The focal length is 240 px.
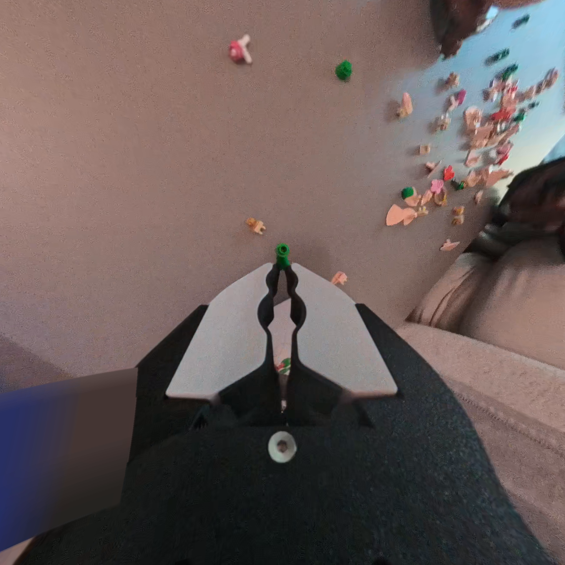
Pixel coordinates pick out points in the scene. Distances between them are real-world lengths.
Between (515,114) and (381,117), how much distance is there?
236 millimetres

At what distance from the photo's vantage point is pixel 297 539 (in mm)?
38

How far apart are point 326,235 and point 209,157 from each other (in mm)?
109

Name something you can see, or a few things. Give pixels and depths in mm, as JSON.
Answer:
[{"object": "grey table", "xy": [137, 153], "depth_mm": 132}]

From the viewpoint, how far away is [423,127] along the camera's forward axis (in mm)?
229

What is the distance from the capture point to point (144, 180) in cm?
13.6

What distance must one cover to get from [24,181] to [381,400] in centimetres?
17.7

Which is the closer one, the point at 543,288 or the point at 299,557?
the point at 299,557

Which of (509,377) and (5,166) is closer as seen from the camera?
(5,166)

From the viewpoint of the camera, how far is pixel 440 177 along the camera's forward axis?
26.0 centimetres

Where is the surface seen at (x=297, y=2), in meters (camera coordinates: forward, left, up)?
(0.151, -0.010, 0.179)

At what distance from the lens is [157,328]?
0.519 ft

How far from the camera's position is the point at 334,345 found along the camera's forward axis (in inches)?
3.05

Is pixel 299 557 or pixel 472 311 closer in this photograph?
pixel 299 557

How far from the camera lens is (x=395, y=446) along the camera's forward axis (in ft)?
0.162

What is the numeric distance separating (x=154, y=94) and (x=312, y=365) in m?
0.160

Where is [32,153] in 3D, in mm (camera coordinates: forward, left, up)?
(113, 119, 61)

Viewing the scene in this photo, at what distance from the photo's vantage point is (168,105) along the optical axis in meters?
0.133
